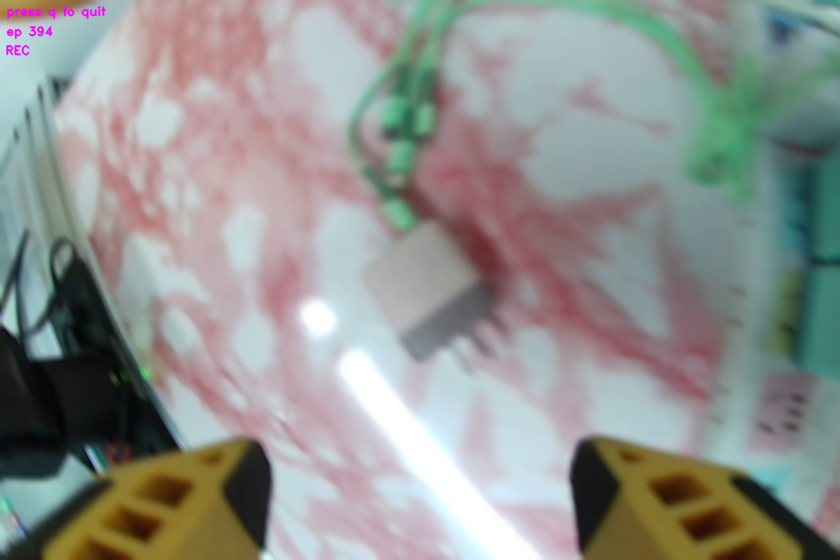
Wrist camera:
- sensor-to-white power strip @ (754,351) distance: 14 cm
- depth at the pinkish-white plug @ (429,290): 18 cm
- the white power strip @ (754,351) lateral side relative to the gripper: right
